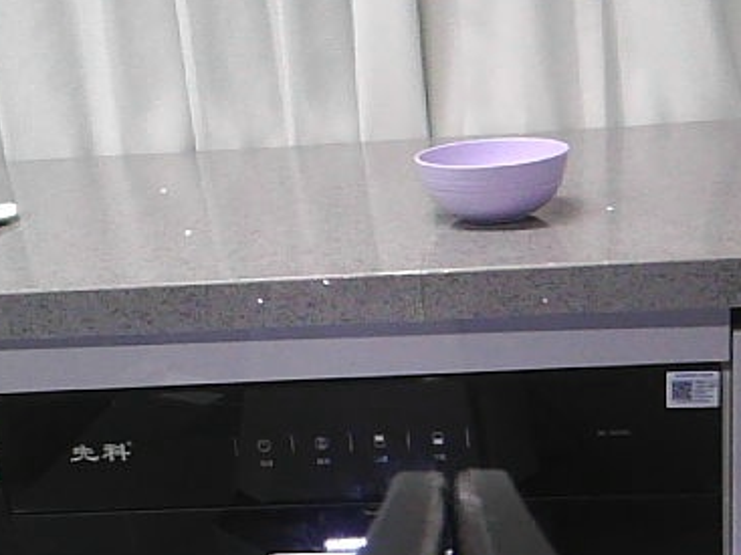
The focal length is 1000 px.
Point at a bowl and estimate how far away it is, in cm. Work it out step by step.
Position in the image: (487, 180)
Opposite edges: (422, 180), (560, 180)
Size in pixels = 560 - 422 = 138 px
Physical size ≈ 11.3 cm
Depth = focal length × physical size / size in pixels = 1000 × 11.3 / 138 = 81.9 cm
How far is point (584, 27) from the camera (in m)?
1.291
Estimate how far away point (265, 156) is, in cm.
129.5
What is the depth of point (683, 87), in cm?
129.9
